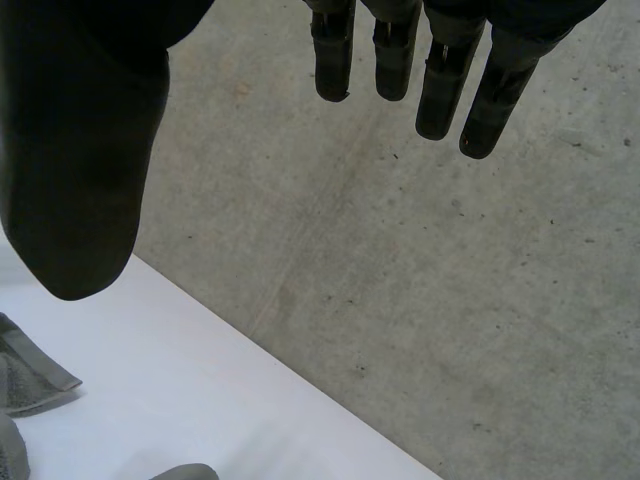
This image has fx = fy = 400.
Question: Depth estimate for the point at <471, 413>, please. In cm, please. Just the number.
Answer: 63.3

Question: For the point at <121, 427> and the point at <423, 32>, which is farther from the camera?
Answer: point at <423, 32>

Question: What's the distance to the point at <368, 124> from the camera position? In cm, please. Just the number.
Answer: 69.2

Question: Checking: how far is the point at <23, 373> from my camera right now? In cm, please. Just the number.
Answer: 40.7

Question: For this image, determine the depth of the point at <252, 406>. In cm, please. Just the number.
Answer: 56.5

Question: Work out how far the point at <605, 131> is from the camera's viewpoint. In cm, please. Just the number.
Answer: 58.2

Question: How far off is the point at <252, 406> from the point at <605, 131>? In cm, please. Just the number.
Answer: 66.0

